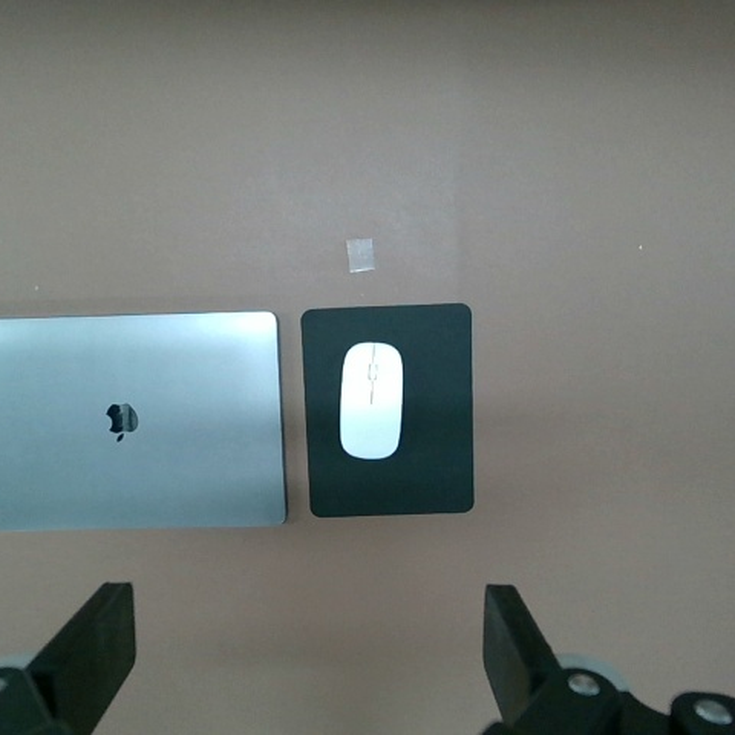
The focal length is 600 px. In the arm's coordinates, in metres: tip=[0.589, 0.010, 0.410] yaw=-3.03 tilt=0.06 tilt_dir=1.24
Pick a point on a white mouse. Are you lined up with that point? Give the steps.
White mouse: pixel (371, 391)
Where the gripper would land: (349, 376)
Offset right in the image ≈ 0.022 m
Offset up in the image ≈ -0.014 m
Image right, in the arm's axes = (cos(yaw), sin(yaw)) = (cos(-3.03), sin(-3.03)) = (-0.994, -0.111)
Image up, in the arm's axes = (-sin(yaw), cos(yaw)) = (0.111, -0.994)
Move = offset right × image right + offset up × image up = 0.022 × (-0.994, -0.111) + (-0.014) × (0.111, -0.994) = (-0.023, 0.011) m
Target = tip + move = (0.589, 0.010) + (-0.023, 0.011) = (0.566, 0.021) m
Length of the move = √((-0.023)² + 0.011²) = 0.025 m
Lined up (within 0.02 m)? 0.025 ≥ 0.02, so no
